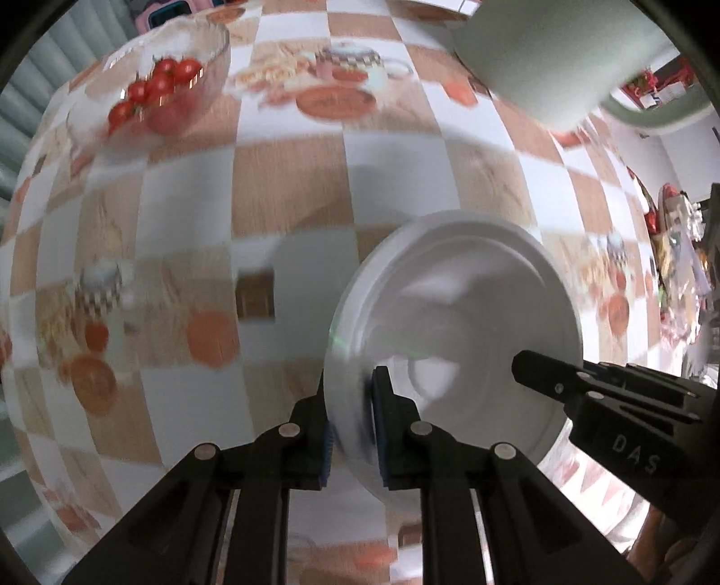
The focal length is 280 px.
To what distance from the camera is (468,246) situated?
118 mm

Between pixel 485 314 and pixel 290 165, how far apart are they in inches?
5.30

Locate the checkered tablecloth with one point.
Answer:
(288, 189)

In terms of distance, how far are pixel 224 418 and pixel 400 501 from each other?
0.09 metres

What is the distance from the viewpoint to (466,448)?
0.07 metres

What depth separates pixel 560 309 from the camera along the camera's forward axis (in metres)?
0.11

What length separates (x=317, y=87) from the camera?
0.463 feet

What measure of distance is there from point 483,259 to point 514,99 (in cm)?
17.5

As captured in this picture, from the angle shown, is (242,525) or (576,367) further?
(576,367)

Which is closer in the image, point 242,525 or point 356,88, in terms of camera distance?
point 242,525

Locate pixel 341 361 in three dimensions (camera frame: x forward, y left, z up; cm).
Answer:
(8.9, 0.5, -1.8)

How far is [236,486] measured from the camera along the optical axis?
0.06 metres

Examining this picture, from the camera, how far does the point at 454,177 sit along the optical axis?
0.486 feet

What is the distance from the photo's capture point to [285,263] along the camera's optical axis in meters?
0.13

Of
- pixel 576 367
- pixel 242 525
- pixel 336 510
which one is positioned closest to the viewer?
pixel 242 525

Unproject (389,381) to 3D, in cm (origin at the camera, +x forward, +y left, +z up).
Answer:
(10.1, -1.3, -2.9)

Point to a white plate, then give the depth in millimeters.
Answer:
[463,310], 139 millimeters

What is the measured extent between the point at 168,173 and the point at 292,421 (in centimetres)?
15.7

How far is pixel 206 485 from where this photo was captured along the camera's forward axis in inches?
2.00

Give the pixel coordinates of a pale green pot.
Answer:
[558,54]
